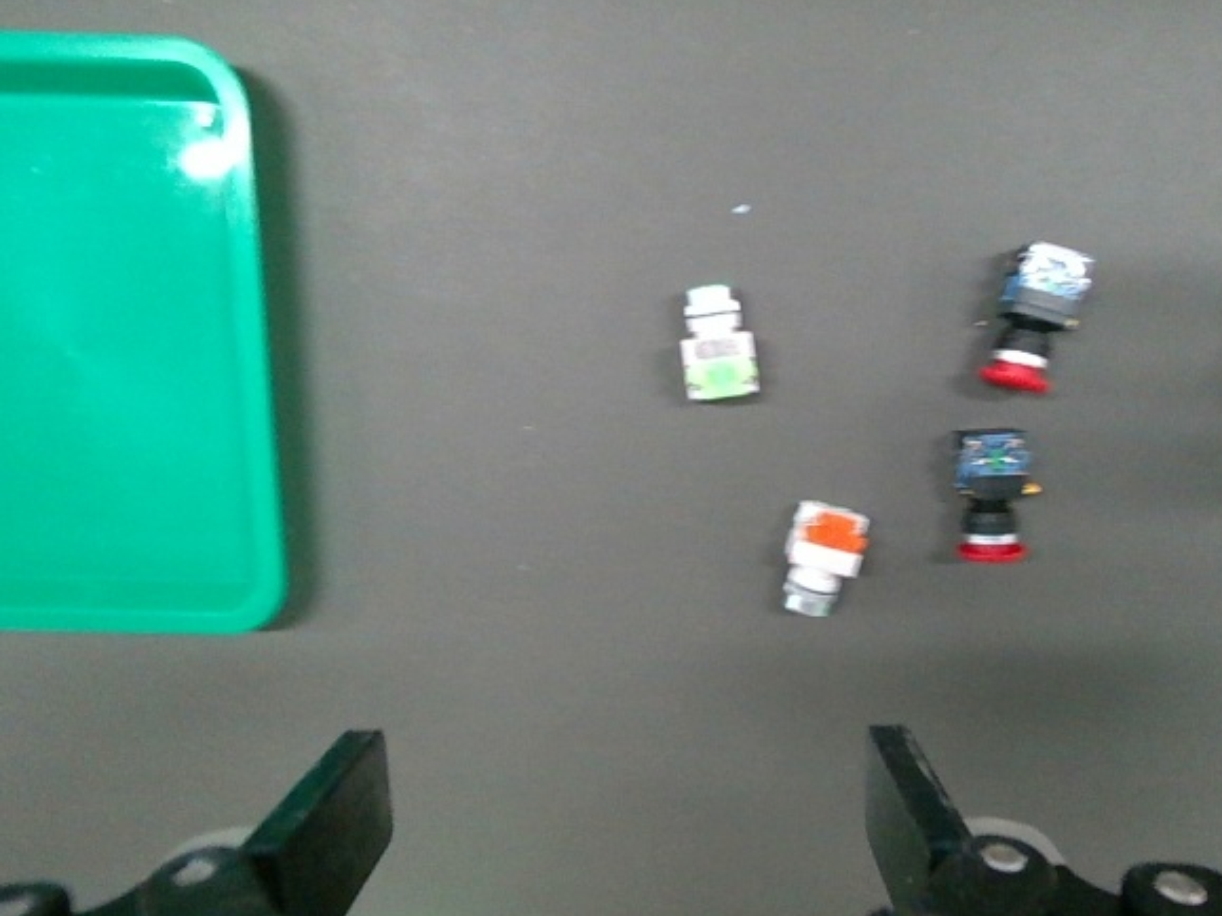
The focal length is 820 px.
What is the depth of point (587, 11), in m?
0.45
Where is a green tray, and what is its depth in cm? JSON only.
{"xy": [138, 454], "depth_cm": 49.5}
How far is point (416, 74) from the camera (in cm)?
45.3
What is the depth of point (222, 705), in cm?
52.8
